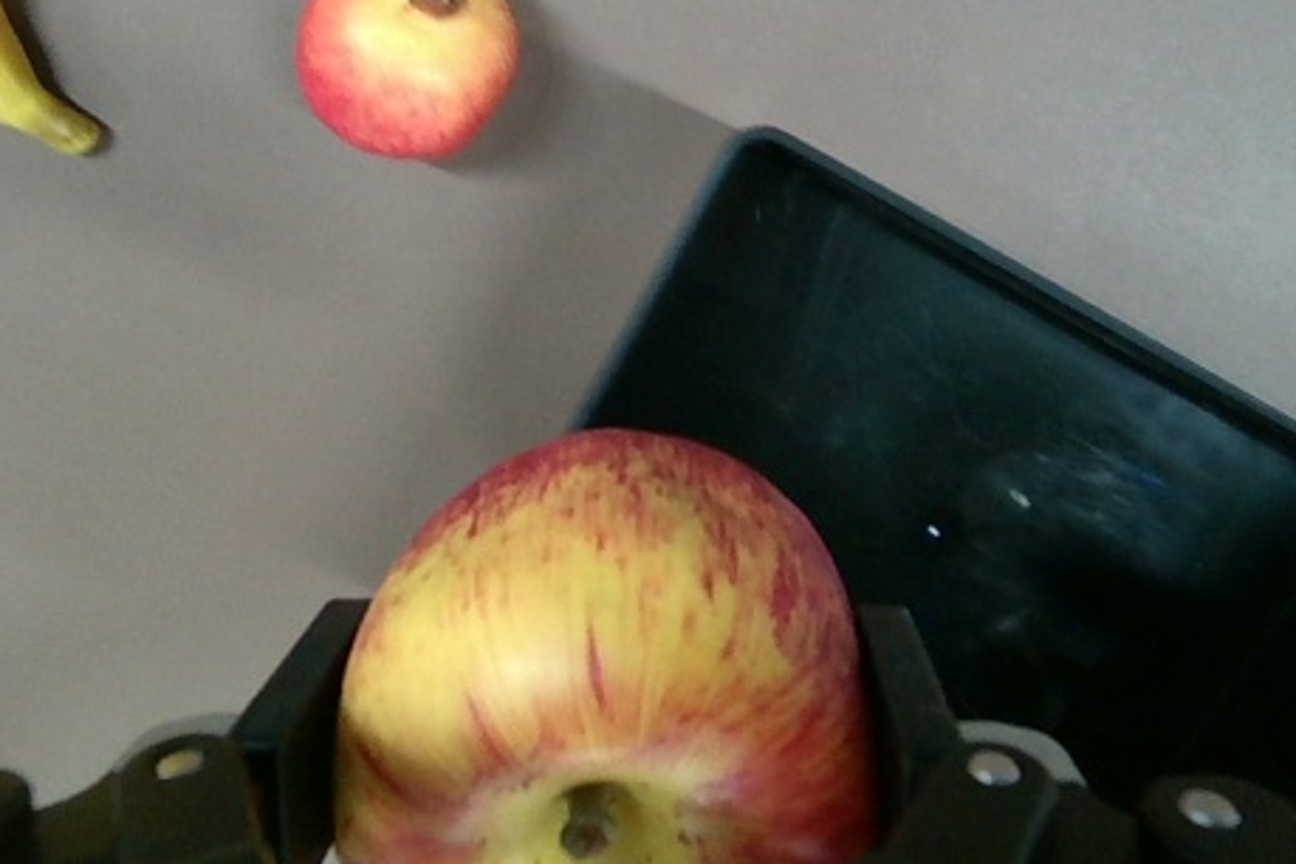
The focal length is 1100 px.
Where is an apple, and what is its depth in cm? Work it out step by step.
Position in the image: (600, 679)
Edge pixels: (343, 683), (862, 683)
Apparent size = 862 − 343 = 519 px
Actual size ≈ 6.2 cm
Depth = focal length × actual size ÷ apparent size = 1100 × 6.2 ÷ 519 = 13.1 cm
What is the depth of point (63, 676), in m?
0.50
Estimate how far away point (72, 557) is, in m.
0.49
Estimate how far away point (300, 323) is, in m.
0.46
